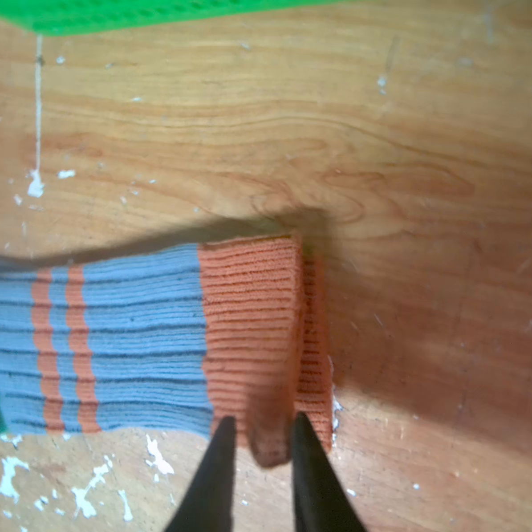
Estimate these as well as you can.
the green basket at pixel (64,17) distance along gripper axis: 9.6 centimeters
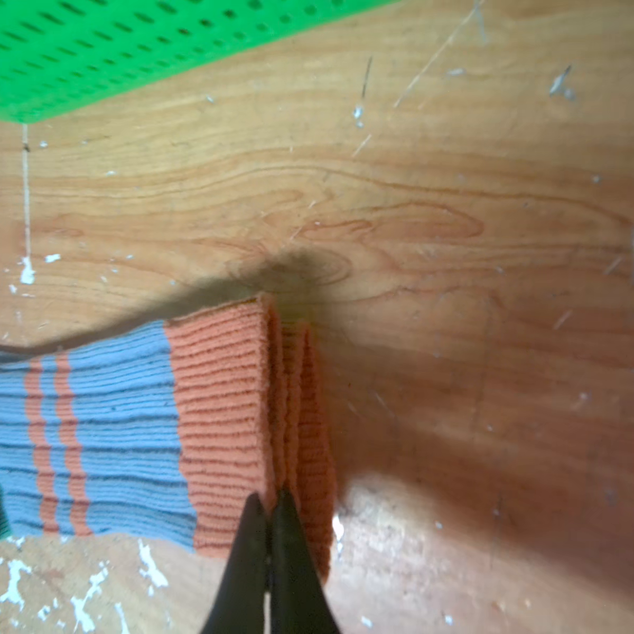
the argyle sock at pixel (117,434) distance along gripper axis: 4.7 centimeters
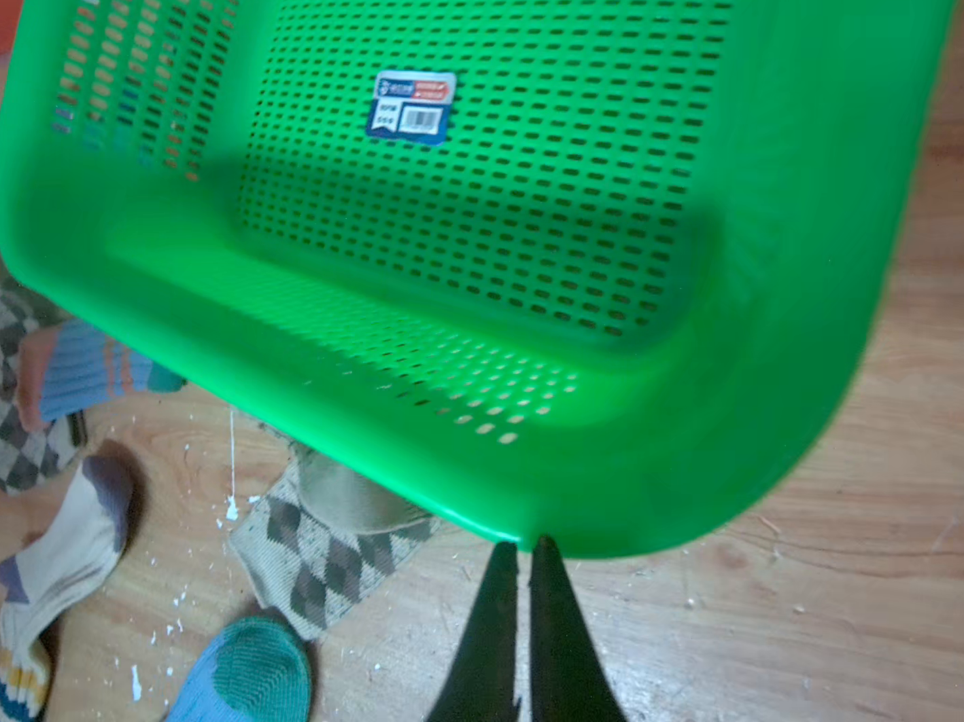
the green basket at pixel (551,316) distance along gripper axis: 11.6 centimeters
